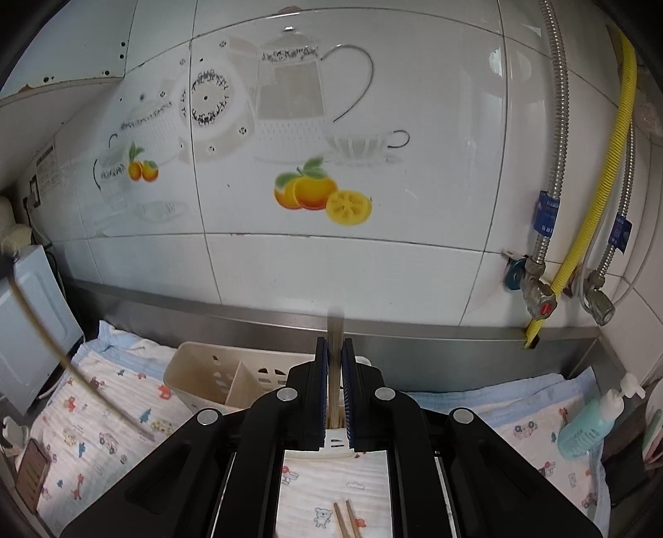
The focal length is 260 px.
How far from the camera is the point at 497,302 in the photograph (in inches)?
10.96

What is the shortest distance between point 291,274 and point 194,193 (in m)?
0.156

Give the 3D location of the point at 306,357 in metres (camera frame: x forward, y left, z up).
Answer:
(0.239, 0.023, -0.074)

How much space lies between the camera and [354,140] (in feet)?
0.691

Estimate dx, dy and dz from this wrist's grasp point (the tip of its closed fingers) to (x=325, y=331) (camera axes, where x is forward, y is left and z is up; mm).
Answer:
(183, 7, -25)

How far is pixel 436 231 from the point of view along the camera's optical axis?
246 mm

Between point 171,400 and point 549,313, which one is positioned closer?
point 549,313

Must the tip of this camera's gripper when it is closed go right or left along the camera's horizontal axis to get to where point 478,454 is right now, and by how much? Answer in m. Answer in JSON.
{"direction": "right", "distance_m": 0.039}

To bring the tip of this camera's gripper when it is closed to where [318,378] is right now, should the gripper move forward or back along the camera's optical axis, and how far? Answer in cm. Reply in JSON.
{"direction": "back", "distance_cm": 4.1}

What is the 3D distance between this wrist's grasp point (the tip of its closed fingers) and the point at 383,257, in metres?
0.166

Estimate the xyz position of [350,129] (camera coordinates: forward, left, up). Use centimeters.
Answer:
(20.5, -1.8, 14.0)

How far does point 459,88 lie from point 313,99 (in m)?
0.138

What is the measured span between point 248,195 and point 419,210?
179 mm

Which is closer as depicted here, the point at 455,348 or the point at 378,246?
the point at 378,246

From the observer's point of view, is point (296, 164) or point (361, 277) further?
point (361, 277)

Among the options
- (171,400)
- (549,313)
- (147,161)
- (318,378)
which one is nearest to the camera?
(318,378)

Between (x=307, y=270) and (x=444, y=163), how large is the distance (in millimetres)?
190

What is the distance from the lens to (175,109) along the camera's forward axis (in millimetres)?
201

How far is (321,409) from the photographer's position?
73 millimetres

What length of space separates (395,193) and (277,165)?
0.390 ft

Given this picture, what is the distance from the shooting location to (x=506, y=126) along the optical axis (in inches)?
6.73

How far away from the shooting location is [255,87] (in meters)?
0.189

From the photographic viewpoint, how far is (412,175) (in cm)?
22.0

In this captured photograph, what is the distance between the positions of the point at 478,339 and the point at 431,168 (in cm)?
21.9

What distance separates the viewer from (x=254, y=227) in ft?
0.899

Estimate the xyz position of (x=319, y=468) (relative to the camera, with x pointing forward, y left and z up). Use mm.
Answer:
(249, 14, -227)

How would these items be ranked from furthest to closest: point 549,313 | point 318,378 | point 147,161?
1. point 147,161
2. point 549,313
3. point 318,378
